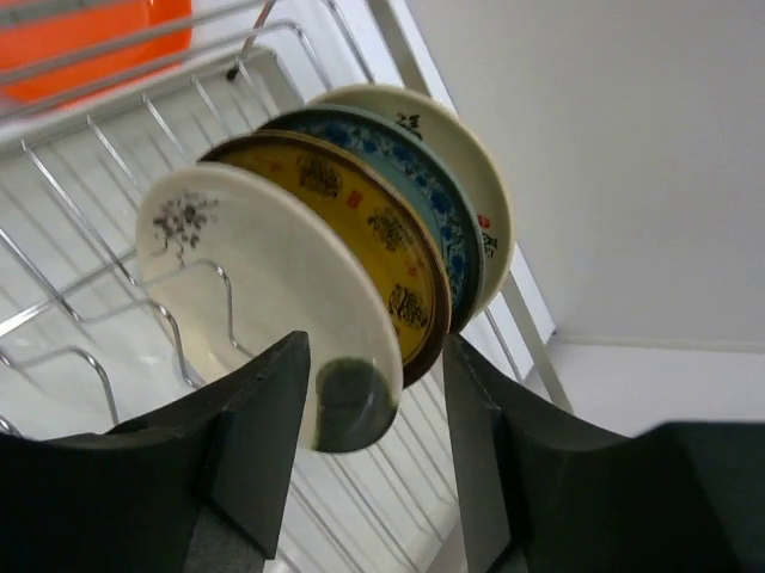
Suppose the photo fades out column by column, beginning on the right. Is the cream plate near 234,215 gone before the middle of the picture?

no

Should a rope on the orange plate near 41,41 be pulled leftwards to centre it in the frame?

no

